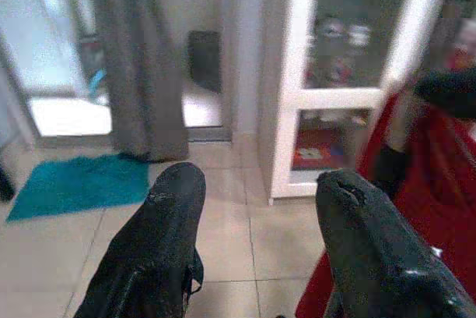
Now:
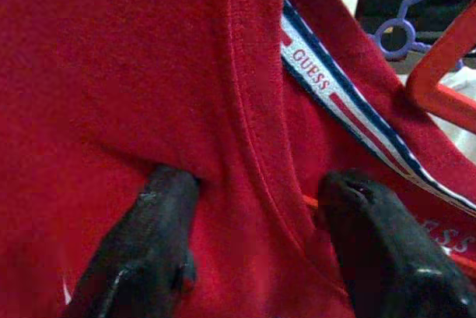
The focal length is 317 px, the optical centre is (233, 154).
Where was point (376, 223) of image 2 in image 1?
on the gripper
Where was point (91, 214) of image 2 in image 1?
out of view
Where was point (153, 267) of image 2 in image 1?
on the gripper
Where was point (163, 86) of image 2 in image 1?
out of view
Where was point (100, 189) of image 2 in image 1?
out of view
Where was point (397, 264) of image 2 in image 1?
on the gripper
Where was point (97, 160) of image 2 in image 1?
out of view
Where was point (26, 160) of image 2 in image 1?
out of view
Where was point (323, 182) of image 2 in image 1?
on the gripper
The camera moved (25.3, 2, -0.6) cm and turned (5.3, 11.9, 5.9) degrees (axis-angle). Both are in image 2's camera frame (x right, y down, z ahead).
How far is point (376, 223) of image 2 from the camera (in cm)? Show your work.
Match in image 1: it moves with the camera, so can't triangulate
Depth by eye ≈ 6.8 cm
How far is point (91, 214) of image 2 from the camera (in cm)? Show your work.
Match in image 1: out of view, so can't triangulate
Depth by eye ≈ 9.9 cm
